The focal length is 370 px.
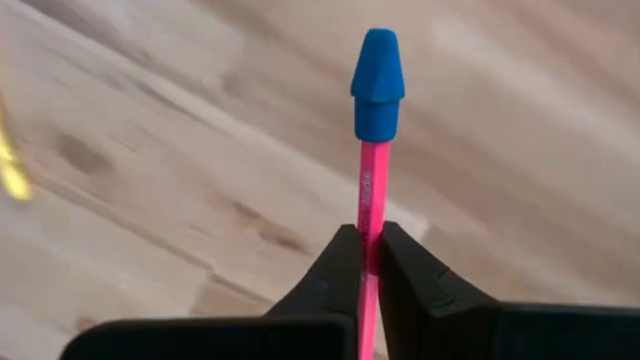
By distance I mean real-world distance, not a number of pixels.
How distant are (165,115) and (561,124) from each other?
222 millimetres

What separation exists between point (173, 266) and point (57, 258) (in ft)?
0.250

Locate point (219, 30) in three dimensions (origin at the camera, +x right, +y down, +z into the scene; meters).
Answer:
(-0.055, -0.083, 0.202)

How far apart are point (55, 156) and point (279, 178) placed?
0.138 metres

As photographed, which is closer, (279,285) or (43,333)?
(279,285)

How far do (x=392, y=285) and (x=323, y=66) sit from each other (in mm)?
150

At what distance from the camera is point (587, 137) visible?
0.642 feet

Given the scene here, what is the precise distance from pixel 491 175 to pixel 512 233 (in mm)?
37

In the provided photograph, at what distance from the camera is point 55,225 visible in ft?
0.767

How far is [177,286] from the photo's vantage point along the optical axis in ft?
0.771

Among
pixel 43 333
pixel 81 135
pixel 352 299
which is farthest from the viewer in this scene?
pixel 43 333

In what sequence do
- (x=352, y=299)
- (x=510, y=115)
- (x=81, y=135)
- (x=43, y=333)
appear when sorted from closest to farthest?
(x=352, y=299) < (x=510, y=115) < (x=81, y=135) < (x=43, y=333)

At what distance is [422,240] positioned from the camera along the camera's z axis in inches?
8.47

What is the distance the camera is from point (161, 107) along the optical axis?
0.213 metres

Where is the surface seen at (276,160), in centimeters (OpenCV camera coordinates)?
(-2.5, -1.1, 21.4)

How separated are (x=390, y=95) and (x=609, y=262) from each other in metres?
0.206

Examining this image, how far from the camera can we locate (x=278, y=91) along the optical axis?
0.206 m

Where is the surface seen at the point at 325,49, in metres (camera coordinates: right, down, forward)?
(0.003, -0.071, 0.199)

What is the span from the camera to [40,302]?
0.806 ft

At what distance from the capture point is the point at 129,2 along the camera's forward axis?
203 mm

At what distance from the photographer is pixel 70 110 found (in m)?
0.219

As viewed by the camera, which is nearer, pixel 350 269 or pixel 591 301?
pixel 350 269

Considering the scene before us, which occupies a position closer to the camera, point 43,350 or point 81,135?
point 81,135
